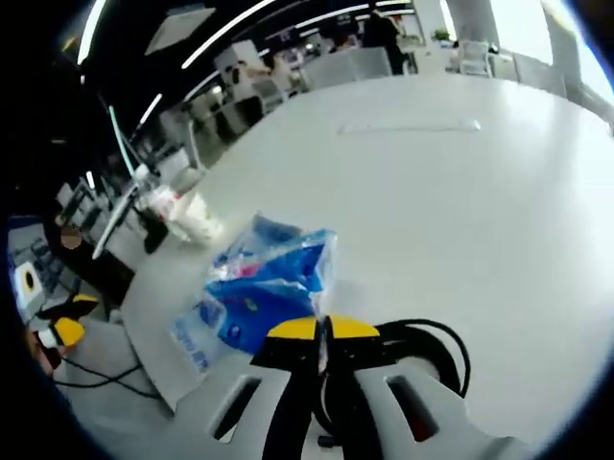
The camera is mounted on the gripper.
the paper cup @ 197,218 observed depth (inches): 10.5
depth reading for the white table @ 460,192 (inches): 7.9
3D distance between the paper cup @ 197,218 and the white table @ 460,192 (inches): 14.2
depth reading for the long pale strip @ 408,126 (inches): 13.3
